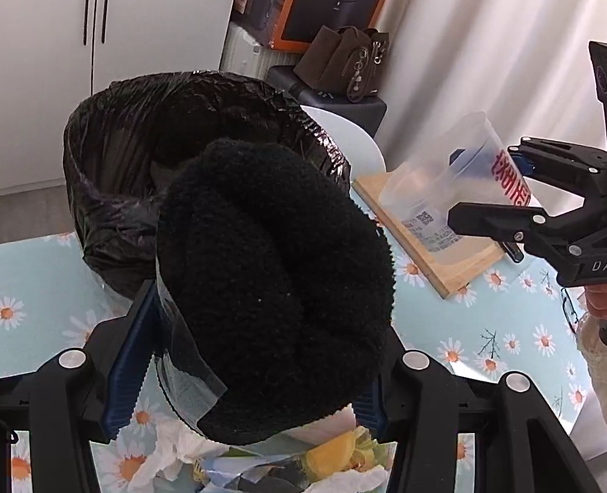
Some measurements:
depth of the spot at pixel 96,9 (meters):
0.834
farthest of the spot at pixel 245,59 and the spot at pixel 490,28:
spot at pixel 245,59
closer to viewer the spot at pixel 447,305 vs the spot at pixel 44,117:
spot at pixel 447,305
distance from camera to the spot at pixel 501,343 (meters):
0.501
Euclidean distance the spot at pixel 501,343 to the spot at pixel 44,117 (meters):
1.434
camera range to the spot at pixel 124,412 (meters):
0.074
